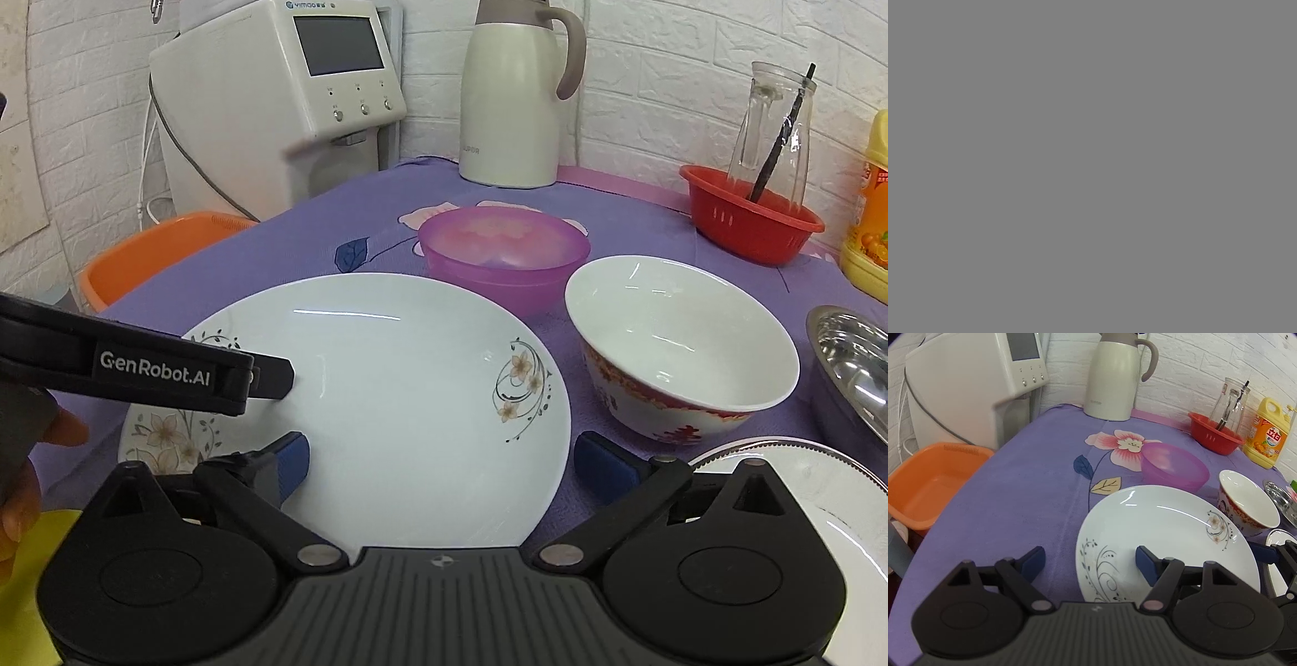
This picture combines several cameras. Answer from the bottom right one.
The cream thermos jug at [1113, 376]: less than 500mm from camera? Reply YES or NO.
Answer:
YES
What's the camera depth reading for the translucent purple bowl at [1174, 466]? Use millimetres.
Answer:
around 270mm
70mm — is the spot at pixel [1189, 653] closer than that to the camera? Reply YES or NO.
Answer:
YES
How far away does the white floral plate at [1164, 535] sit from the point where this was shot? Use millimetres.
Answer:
around 178mm
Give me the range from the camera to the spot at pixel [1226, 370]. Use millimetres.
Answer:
around 388mm
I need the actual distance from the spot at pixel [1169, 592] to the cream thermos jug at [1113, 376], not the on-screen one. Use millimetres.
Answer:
around 449mm
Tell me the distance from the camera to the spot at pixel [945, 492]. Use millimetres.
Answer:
around 401mm
